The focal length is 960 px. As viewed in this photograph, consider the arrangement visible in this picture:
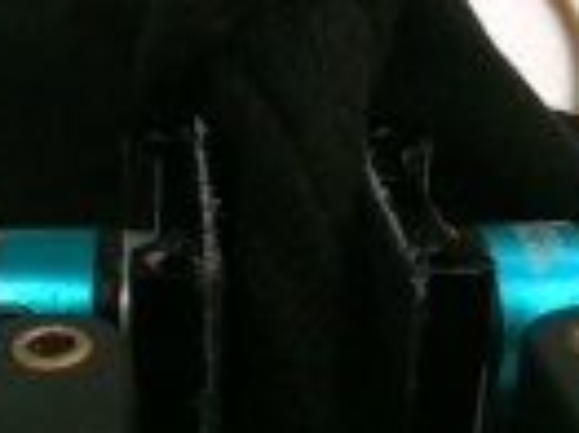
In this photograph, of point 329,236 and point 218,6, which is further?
point 218,6

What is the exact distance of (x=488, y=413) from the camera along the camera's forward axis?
8.6cm

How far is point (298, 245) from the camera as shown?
9.2cm

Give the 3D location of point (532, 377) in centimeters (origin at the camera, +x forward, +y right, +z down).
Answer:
(7.4, 1.7, 1.2)

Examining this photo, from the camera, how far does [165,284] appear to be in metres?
0.08

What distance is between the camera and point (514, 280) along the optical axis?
8.4 centimetres

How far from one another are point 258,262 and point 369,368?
14mm

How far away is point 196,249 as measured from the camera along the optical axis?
8.4 cm

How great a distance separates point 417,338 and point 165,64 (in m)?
0.05

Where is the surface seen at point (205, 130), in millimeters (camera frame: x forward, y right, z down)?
(107, -9, -10)

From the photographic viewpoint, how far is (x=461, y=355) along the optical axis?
0.277 ft

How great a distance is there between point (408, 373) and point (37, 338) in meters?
0.03

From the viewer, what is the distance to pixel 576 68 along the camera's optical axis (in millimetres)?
321

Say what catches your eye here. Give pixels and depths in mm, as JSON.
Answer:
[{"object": "cloth", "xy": [293, 55], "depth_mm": 106}]

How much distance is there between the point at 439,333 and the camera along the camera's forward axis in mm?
83
